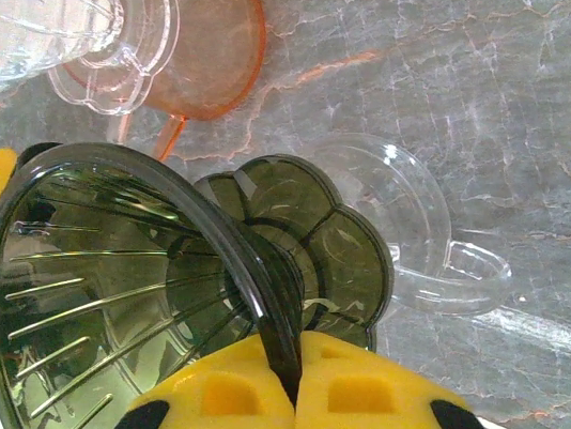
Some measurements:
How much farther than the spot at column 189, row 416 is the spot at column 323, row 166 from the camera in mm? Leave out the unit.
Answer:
196
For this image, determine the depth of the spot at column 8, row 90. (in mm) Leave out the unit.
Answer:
409
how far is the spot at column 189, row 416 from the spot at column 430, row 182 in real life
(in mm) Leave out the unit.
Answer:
197
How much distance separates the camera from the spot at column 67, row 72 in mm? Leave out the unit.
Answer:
218
